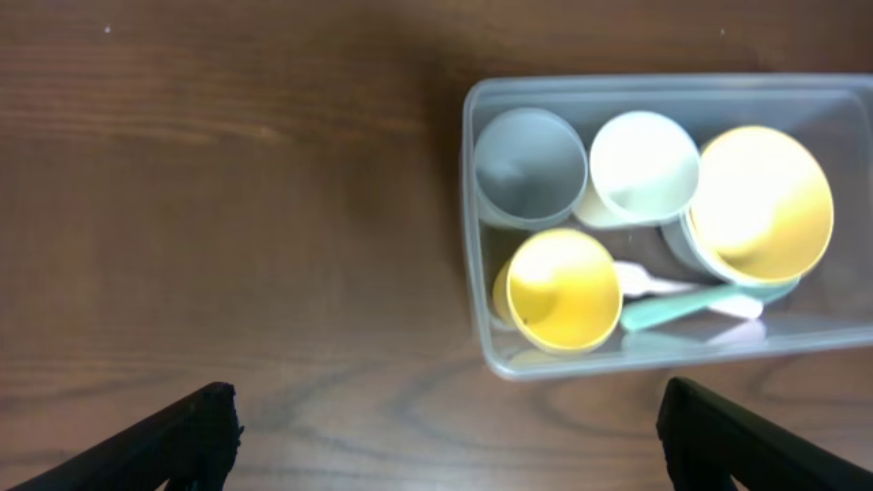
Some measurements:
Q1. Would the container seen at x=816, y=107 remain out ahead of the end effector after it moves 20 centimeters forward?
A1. yes

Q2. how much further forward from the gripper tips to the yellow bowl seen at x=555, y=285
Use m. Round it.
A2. roughly 0.19 meters

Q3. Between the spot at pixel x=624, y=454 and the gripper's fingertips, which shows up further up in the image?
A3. the gripper's fingertips

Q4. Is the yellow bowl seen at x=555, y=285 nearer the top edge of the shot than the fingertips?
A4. yes

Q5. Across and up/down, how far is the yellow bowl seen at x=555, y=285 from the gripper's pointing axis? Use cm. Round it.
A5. 8 centimeters to the right and 9 centimeters down

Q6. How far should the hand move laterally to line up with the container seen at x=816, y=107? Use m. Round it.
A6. 0.29 meters to the right

